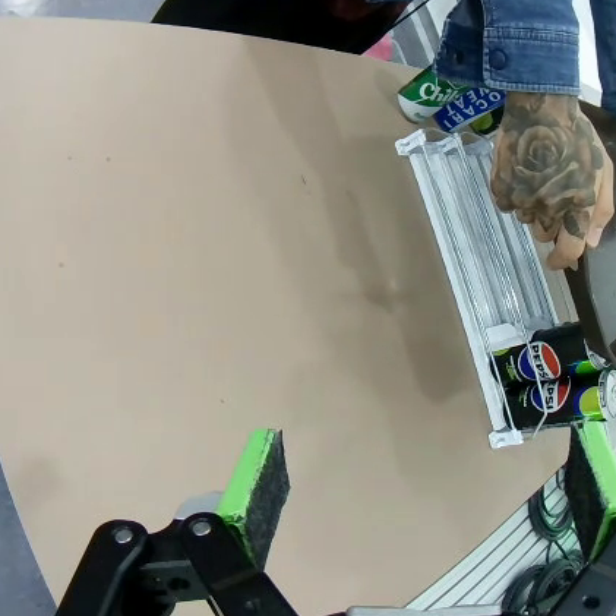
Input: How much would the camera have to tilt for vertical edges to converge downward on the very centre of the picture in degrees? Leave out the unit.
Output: 37
